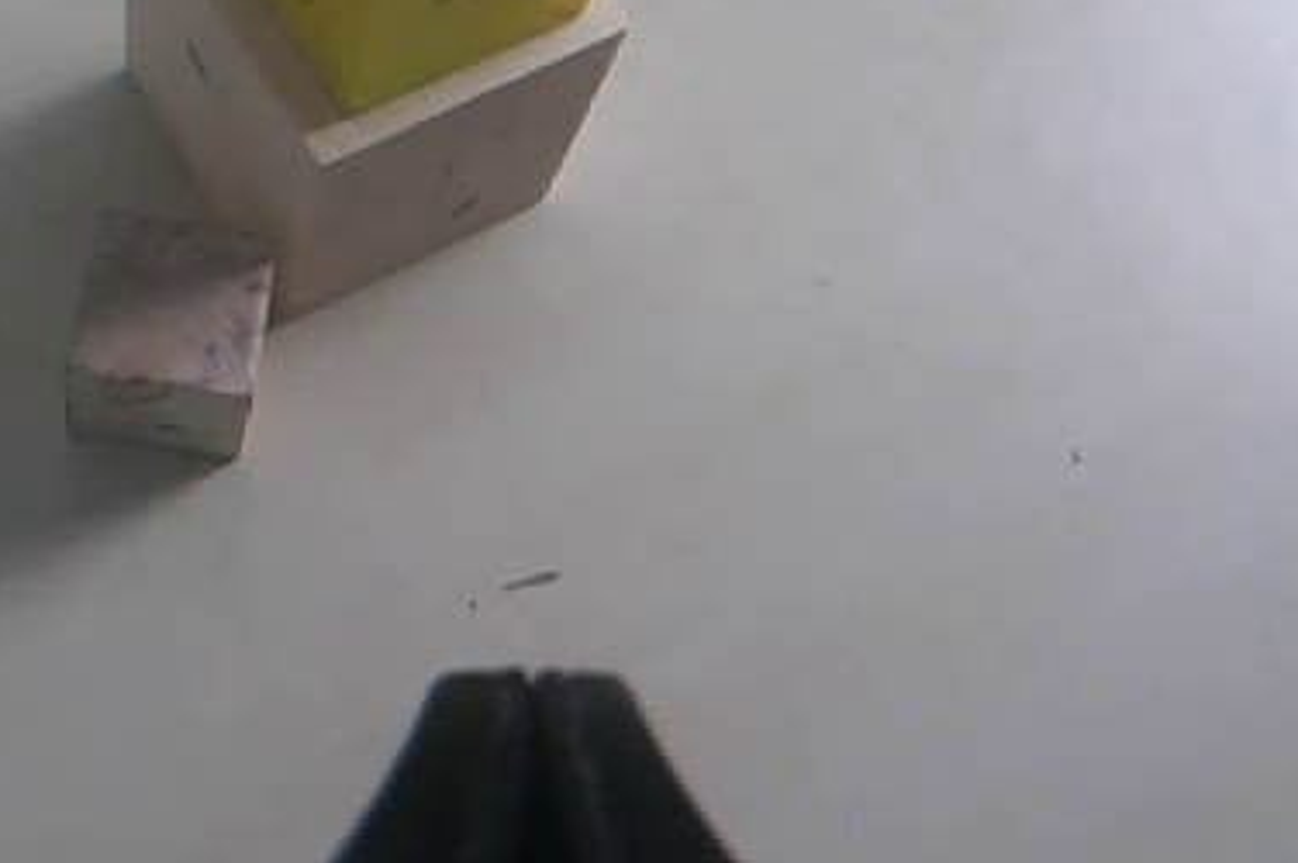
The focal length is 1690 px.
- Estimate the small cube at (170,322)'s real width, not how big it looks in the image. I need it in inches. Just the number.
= 1.5
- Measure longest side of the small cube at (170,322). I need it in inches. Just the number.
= 2.1
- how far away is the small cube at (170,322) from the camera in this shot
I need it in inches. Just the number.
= 14.2
